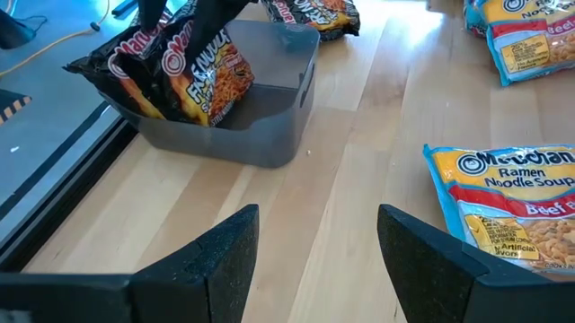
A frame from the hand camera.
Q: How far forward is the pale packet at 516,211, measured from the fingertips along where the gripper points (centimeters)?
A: about 10.4cm
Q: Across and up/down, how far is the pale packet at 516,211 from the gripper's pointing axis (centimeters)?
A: right 16.7cm and down 5.6cm
